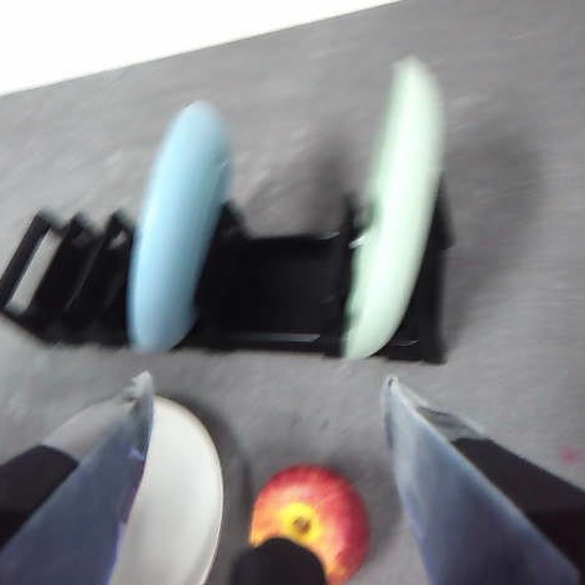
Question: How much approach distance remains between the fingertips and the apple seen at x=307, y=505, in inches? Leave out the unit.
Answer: 5.6

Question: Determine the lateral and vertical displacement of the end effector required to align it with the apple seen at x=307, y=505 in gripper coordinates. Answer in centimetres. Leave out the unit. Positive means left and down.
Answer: -2.3, 16.5

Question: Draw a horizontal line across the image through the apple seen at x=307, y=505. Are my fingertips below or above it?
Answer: above

